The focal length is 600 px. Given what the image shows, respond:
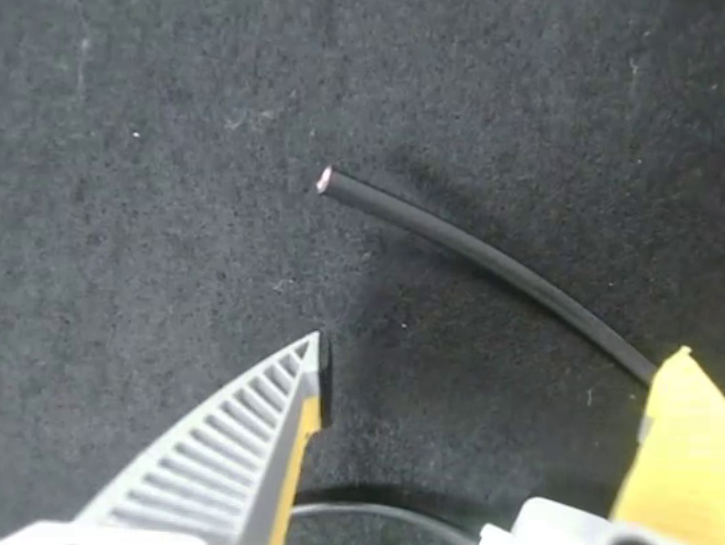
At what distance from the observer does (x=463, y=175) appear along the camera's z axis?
132 mm

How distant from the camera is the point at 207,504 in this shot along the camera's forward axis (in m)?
0.084

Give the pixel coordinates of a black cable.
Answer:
[477, 255]

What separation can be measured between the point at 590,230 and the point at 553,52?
0.039m

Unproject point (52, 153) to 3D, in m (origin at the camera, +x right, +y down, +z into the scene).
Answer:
(-0.069, -0.026, 0.133)

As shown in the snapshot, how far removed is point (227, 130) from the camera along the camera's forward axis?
13.1 centimetres

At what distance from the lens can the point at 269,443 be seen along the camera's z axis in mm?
95

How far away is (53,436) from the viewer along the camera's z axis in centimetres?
14.3

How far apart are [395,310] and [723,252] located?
2.88 inches

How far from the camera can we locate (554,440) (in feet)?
0.463

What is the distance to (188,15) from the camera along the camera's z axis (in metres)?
0.128

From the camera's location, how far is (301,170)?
132mm

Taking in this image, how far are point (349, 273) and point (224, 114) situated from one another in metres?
0.044

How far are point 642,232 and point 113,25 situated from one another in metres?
0.123

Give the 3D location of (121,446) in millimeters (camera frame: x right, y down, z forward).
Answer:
(-57, 41, 143)
